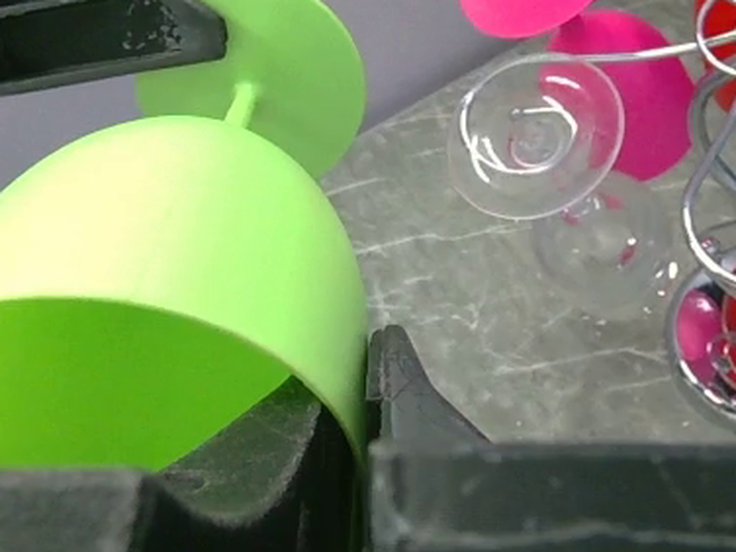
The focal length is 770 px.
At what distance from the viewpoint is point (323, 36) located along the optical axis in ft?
0.766

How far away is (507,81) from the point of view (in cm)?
29.9

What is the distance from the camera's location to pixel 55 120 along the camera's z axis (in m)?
0.723

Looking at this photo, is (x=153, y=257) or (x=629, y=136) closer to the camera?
(x=153, y=257)

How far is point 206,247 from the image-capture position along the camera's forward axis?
113 millimetres

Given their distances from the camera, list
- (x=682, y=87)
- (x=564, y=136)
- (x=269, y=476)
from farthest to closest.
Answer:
(x=682, y=87), (x=564, y=136), (x=269, y=476)

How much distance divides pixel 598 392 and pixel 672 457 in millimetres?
569

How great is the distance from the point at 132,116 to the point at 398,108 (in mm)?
275

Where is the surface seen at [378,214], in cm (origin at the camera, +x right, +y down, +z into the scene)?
(1.1, -6.0, 74.4)

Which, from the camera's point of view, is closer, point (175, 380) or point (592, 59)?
point (175, 380)

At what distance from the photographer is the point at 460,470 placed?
34 mm

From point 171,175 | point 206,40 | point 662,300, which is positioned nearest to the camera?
point 171,175

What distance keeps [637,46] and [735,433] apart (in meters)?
0.288

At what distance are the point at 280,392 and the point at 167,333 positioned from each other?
0.062 meters

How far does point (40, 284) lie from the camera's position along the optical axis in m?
0.098

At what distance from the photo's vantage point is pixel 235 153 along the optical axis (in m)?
0.139

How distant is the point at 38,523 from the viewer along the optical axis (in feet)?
0.108

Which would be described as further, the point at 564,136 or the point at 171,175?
the point at 564,136

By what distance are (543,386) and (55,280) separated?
0.534m

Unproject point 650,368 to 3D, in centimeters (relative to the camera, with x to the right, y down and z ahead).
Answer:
(21.0, 6.9, 56.6)

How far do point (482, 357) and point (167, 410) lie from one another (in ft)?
1.595

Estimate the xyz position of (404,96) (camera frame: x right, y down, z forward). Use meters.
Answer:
(0.039, -0.192, 0.819)

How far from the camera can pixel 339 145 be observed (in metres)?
0.250
